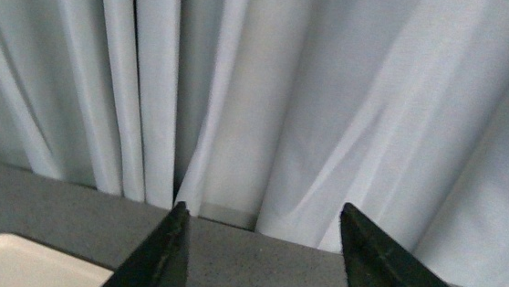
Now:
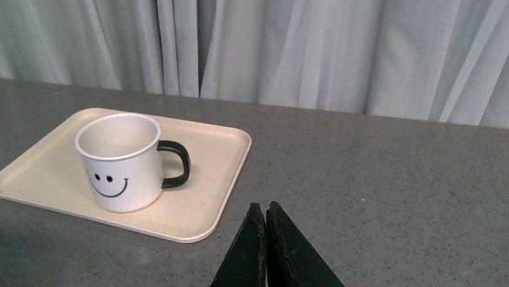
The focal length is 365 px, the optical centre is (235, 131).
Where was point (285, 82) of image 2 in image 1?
[303, 219]
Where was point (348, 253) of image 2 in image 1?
out of view
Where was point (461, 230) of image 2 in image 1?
out of view
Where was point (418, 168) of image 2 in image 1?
out of view
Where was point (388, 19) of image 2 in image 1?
[489, 174]
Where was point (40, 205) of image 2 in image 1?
out of view
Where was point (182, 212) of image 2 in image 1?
out of view
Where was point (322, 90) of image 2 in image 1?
hidden
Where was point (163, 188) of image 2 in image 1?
out of view
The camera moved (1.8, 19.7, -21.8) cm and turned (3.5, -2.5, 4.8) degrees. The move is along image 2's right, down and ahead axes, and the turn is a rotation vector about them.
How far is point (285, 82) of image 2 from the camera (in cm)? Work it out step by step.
Same point in image 1: (303, 219)
Lens distortion: small
Corrected for the turn = (303, 219) rotated by (-3.5, 2.5, -4.8) degrees = (329, 237)
Disparity in y = 237 - 82 = 155 px
Pixels from centre = 237 - 131 = 106 px
Depth = (focal length * move down - pixels from centre * move ahead) / disparity = (365 * 19.7 - 106 * (-21.8)) / 155 = (7190.5 - (-2310.8)) / 155 = 9501.3 / 155 = 61.3 cm
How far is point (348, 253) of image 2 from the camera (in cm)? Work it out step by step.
Same point in image 1: out of view, so can't triangulate
Depth ~ 37.6 cm
